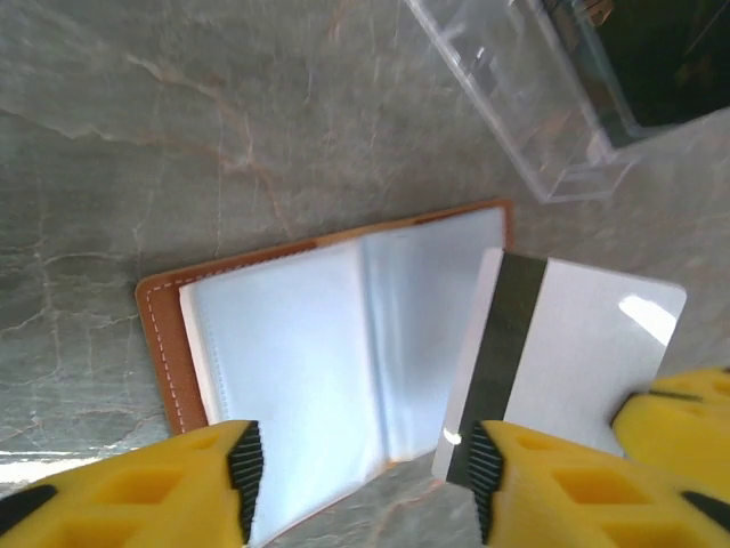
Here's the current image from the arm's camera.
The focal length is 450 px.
In camera coordinates, the surface at (399, 300) has a depth of 17.0 centimeters.
Measured in 3D, the distance from the surface at (135, 53) to the surface at (559, 122) is 18.8 centimeters.
The camera is separated from the surface at (611, 283) by 12.6 centimeters.
The depth of the surface at (149, 266) is 13.0 centimeters.
